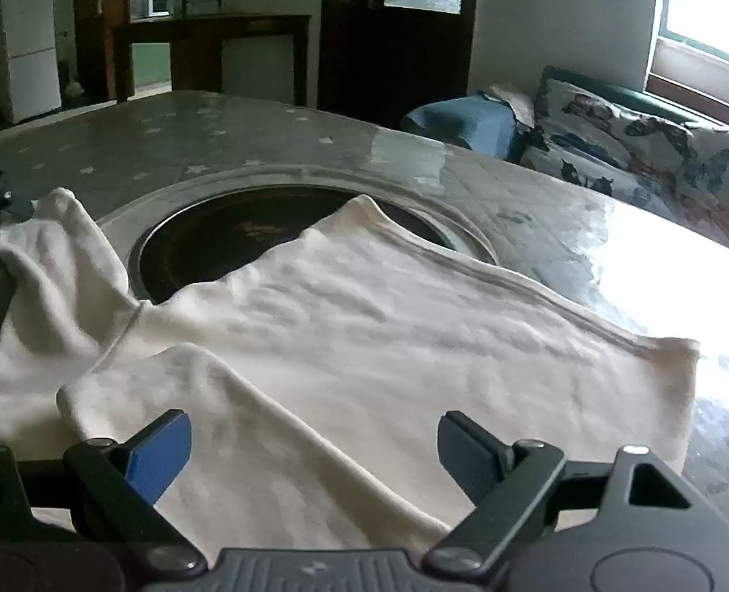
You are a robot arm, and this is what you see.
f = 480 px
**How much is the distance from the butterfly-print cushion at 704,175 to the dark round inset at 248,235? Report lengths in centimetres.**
161.8

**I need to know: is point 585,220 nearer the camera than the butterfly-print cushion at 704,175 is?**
Yep

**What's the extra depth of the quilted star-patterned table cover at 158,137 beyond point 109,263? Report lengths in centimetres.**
27.6

